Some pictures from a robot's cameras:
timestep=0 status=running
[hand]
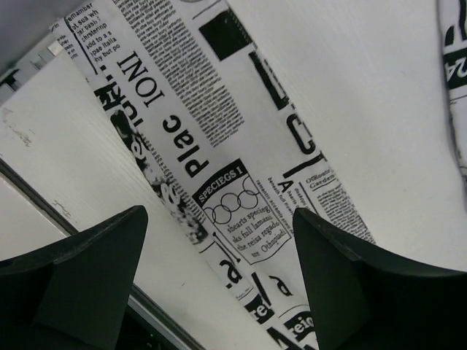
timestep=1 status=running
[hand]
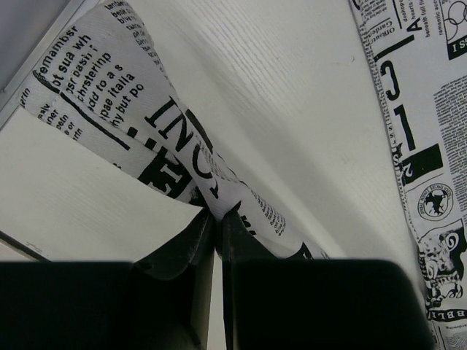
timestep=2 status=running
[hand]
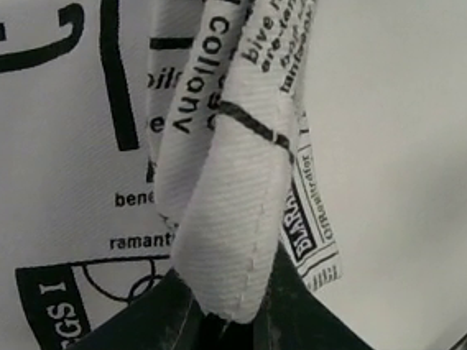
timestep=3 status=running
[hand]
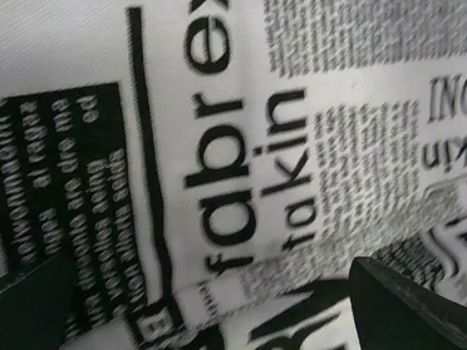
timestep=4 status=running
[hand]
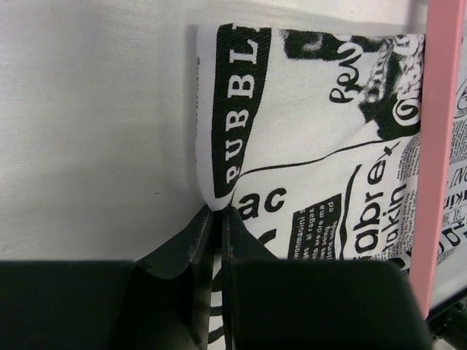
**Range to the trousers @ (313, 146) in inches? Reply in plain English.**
The depth is 5.8 inches.

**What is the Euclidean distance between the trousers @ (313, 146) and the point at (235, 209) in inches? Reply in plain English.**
Approximately 2.1 inches.

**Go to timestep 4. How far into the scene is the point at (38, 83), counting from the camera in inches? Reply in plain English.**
Depth: 3.6 inches.

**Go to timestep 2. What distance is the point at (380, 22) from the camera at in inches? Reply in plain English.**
I'd estimate 18.6 inches.

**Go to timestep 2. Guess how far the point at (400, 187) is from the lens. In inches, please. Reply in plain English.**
I'd say 19.6 inches.

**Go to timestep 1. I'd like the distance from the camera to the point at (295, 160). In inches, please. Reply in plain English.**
Estimated at 12.0 inches.

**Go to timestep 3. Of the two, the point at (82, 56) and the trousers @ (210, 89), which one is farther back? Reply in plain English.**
The trousers @ (210, 89), I'd say.

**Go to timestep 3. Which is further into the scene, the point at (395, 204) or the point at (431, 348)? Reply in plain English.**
That's the point at (395, 204).

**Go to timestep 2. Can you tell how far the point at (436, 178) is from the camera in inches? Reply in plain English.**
Maybe 20.8 inches.

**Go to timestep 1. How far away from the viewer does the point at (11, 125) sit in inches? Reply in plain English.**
It's 10.8 inches away.

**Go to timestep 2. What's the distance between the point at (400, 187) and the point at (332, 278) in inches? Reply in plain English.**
Around 3.9 inches.

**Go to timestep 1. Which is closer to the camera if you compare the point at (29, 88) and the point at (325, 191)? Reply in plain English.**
The point at (29, 88) is nearer the lens.

